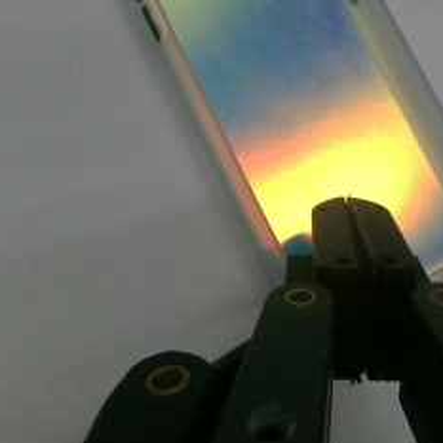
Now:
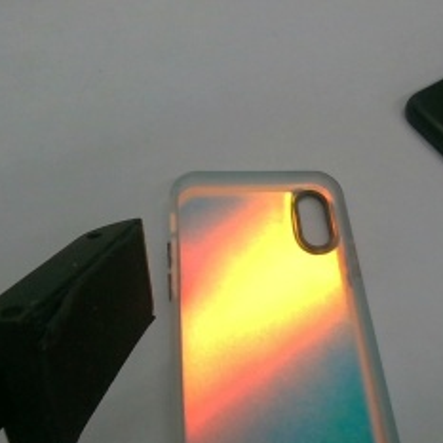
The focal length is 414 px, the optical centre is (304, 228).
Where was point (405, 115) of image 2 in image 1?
out of view
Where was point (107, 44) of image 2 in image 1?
out of view
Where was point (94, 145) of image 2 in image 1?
out of view
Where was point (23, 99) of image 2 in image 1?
out of view
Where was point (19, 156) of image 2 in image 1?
out of view
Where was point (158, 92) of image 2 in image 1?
out of view
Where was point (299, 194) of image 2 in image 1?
out of view
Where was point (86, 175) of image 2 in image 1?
out of view
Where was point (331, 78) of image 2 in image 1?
out of view
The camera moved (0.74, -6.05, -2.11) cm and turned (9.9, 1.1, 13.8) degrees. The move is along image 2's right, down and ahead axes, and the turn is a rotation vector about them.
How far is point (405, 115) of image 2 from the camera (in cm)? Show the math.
In image 1: out of view, so can't triangulate
Depth by eye ~ 23.3 cm
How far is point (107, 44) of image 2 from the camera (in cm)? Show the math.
In image 1: out of view, so can't triangulate
Depth by eye ~ 21.1 cm
